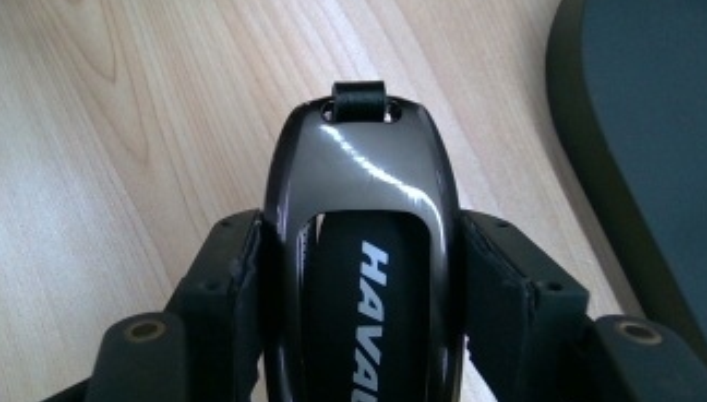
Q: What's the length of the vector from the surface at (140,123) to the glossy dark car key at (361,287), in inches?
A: 6.1 in
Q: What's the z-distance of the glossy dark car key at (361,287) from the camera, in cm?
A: The camera is 8.9 cm from the glossy dark car key at (361,287).
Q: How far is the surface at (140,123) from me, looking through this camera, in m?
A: I'd say 0.201 m.
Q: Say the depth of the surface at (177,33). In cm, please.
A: About 20.6 cm from the camera.
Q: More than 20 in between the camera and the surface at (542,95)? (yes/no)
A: no
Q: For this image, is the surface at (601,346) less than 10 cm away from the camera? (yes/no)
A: yes
